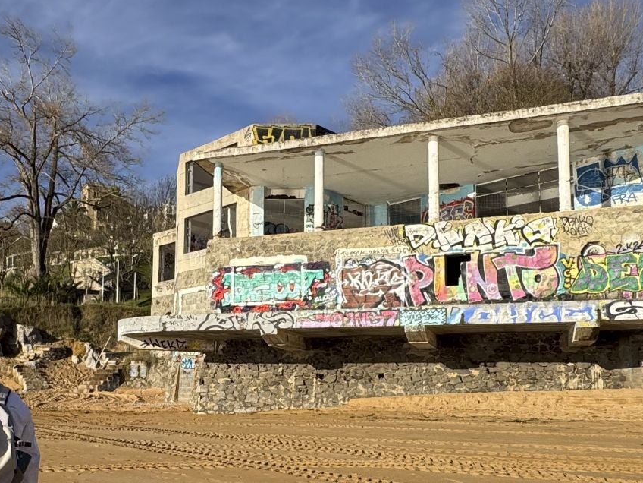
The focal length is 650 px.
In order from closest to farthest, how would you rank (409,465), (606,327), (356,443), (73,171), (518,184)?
(409,465) → (356,443) → (606,327) → (518,184) → (73,171)

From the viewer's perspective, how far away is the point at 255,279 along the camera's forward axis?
17.8 meters

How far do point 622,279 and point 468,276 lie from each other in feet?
10.8

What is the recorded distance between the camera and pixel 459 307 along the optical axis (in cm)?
1480

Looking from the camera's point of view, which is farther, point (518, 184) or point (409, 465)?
point (518, 184)

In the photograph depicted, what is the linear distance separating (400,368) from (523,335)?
3.03 m

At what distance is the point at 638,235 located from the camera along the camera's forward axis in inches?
596

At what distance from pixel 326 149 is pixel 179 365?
1024 cm

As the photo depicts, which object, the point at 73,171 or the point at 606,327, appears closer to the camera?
the point at 606,327

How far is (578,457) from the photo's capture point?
28.2 ft

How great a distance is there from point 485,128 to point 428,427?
325 inches

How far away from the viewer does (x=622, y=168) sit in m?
18.3

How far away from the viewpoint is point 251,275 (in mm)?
17908

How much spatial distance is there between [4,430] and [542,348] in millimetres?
14307

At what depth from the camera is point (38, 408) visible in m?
20.7

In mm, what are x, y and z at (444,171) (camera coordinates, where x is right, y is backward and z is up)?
(3562, -20191, 1957)

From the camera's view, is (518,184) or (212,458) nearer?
(212,458)

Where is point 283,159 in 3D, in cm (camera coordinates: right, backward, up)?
(-114, -1928, 227)

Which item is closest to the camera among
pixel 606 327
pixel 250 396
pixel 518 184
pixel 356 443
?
pixel 356 443

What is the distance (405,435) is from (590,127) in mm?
9830

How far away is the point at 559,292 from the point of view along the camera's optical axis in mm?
15320

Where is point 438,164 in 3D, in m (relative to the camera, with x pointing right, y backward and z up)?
(3.19, -19.03, 2.03)

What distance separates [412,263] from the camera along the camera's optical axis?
16578mm
